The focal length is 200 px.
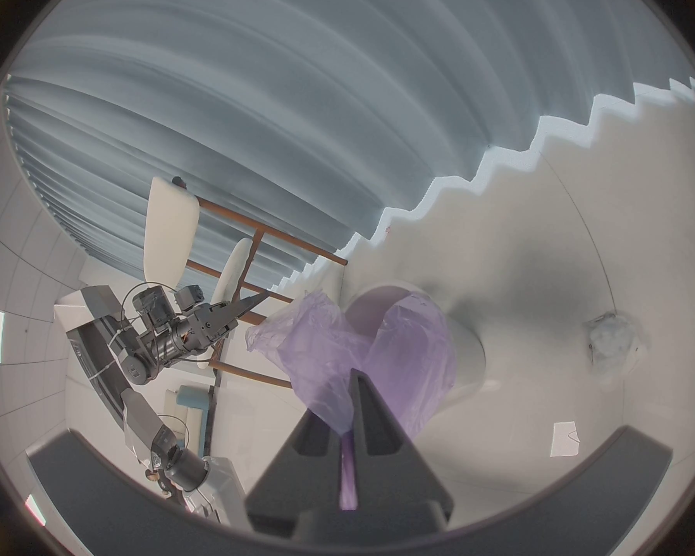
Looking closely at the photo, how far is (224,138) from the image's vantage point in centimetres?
42.4

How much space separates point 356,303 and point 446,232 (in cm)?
33.2

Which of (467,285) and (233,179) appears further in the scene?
(233,179)

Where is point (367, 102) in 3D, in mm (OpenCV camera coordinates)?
(47, -434, 396)

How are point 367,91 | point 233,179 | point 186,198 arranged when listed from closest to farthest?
point 367,91 → point 186,198 → point 233,179

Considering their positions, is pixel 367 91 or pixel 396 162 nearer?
pixel 367 91

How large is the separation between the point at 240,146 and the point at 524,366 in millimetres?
820

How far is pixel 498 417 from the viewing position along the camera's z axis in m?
0.264

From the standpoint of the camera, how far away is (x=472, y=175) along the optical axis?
18.08 inches

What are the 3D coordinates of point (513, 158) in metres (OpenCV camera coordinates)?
(0.424, -0.304, 0.369)

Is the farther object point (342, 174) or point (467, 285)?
point (342, 174)

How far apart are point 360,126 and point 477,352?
1.889 feet

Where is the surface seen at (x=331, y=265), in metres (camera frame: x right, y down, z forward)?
(-0.076, -0.056, 0.937)

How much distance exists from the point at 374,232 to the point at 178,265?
30.41 inches

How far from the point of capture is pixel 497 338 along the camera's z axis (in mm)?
328

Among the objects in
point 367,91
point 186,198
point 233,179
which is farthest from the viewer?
point 233,179

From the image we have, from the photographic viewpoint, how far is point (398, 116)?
1.362 ft

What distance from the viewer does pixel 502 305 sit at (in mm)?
340

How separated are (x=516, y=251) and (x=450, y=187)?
28.7cm

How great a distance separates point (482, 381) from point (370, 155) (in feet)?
1.910

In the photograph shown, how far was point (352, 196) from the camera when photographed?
64.3 cm

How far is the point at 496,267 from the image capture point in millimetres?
368

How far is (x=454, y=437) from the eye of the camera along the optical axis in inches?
12.01
